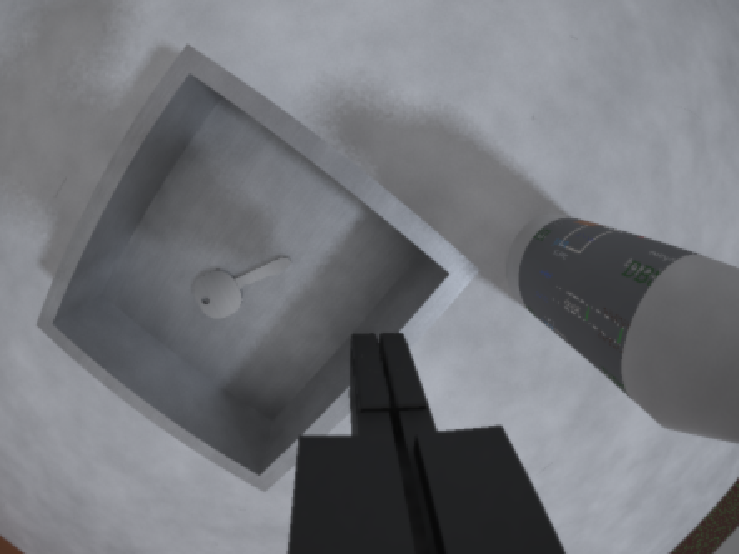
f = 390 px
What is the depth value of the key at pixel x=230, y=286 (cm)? 17 cm
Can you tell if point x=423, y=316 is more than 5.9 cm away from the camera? yes
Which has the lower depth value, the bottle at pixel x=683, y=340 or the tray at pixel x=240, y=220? the bottle
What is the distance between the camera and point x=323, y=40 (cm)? 15 cm
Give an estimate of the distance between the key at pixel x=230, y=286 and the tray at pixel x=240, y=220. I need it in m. 0.03 m
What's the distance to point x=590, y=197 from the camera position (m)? 0.18 m
